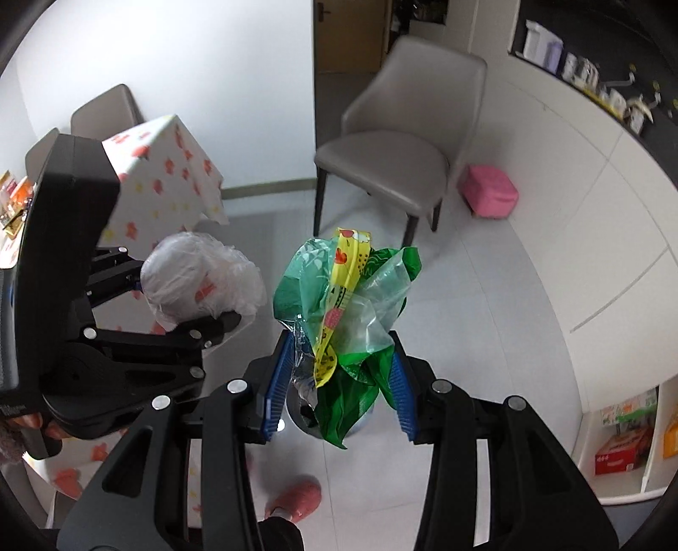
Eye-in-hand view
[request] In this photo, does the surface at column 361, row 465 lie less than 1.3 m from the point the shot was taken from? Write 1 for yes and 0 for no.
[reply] 1
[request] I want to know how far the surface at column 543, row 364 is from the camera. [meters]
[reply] About 0.830 m
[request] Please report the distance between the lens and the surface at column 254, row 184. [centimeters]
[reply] About 132.1 cm
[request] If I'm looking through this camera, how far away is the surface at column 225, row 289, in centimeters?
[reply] About 14.3 cm
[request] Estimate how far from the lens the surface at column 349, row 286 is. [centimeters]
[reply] About 10.4 cm
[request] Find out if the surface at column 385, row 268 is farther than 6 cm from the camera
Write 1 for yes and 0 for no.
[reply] 1
